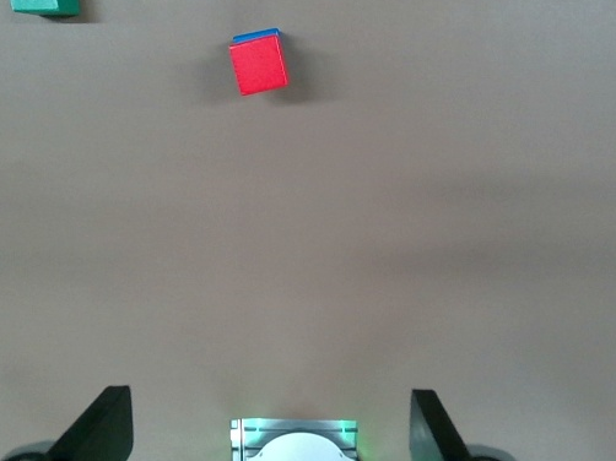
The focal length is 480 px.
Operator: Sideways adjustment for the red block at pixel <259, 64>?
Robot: 3.3 cm left
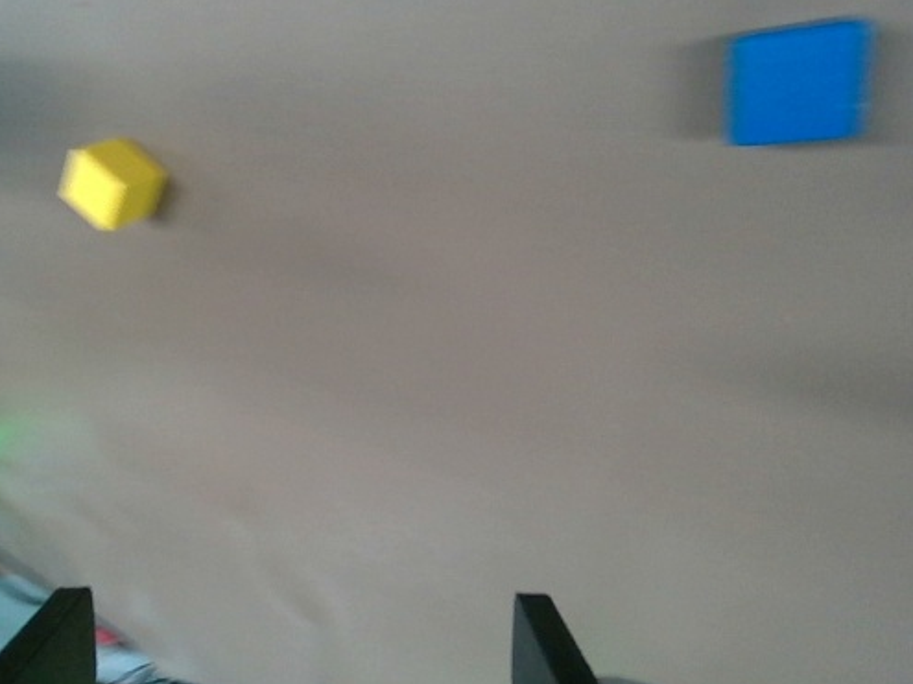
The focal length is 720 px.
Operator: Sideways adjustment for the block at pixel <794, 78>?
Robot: 20.8 cm right
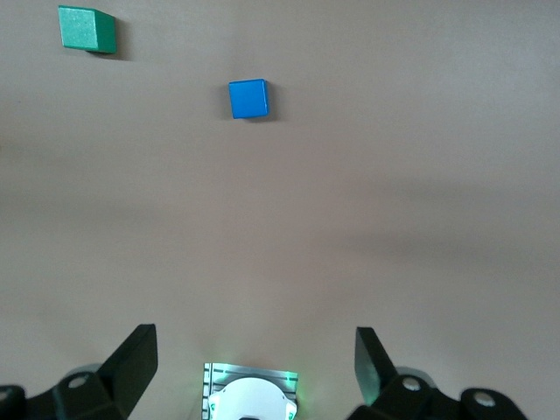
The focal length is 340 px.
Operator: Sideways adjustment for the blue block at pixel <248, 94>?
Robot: 3.3 cm left
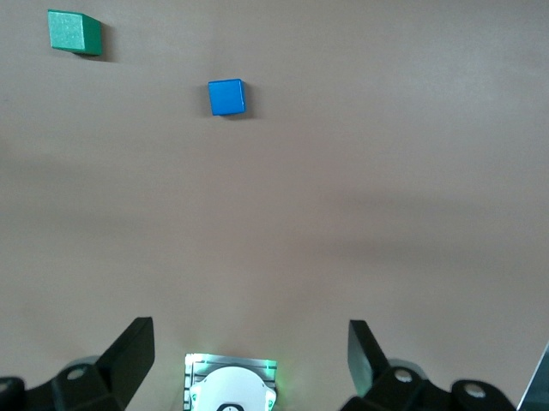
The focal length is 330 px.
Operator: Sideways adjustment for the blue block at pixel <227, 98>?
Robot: 5.9 cm left
